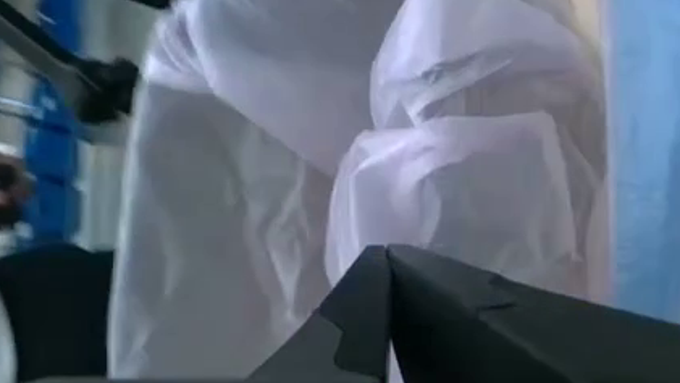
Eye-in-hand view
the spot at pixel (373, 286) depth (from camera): 0.08 meters
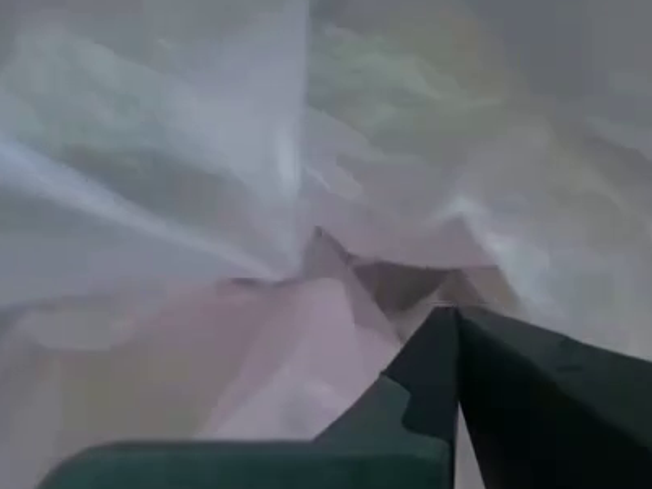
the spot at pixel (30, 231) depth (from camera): 0.24 meters
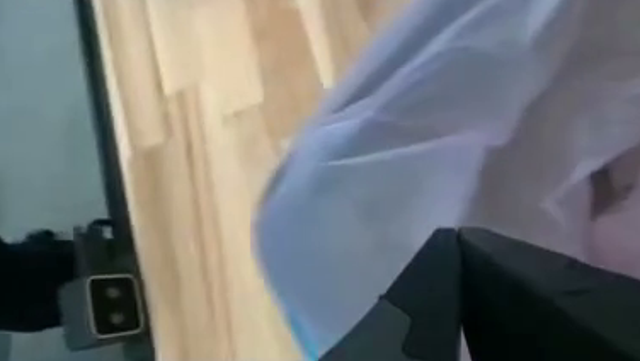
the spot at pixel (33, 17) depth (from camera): 1.73 meters
